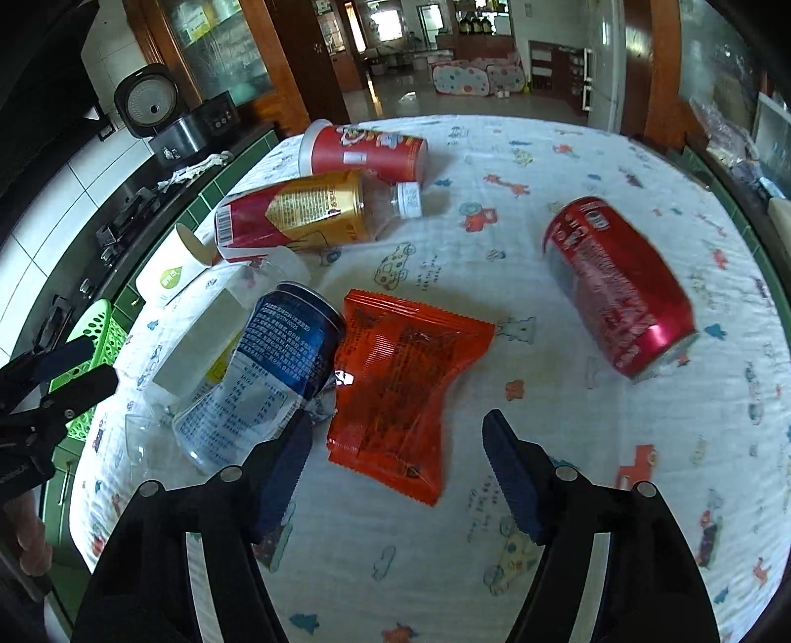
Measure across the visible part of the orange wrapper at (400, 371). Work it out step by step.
Real size ≈ 9.6 cm
Edges: (366, 475), (424, 303)
Size in pixels = √((424 - 366)² + (475 - 303)²) = 182 px
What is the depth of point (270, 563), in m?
0.136
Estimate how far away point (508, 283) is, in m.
0.207
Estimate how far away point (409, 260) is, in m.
0.237
